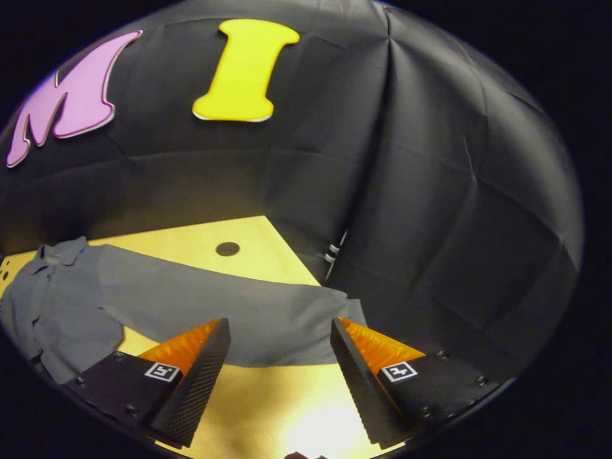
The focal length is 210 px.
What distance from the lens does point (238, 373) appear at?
0.180m

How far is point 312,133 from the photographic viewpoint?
0.450 meters

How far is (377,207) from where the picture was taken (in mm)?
505

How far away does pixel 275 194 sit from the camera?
0.529 metres

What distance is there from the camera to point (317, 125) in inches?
17.34

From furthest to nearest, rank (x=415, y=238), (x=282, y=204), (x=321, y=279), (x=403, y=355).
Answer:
1. (x=321, y=279)
2. (x=282, y=204)
3. (x=415, y=238)
4. (x=403, y=355)

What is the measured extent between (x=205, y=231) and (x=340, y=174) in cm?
39.1

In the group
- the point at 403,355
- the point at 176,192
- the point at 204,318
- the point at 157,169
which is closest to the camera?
the point at 403,355

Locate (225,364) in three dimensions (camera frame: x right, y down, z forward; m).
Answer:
(-0.094, 0.192, 0.188)

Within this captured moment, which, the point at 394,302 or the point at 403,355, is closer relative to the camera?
the point at 403,355

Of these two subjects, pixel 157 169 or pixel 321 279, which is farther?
pixel 321 279

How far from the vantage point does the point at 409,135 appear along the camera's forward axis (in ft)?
1.382

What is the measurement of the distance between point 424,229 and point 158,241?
0.650m

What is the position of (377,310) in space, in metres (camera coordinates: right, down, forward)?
(0.220, 0.269, 0.545)

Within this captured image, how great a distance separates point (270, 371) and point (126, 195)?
47.4cm

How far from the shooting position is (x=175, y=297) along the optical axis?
0.268m

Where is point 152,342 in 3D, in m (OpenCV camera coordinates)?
(-0.207, 0.180, 0.182)

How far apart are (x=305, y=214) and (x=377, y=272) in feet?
0.898

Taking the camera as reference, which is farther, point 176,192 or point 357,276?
point 357,276

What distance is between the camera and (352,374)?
0.081m

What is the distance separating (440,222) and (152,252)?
679 millimetres

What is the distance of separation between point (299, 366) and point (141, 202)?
0.481 meters

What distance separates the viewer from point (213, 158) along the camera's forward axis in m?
0.379
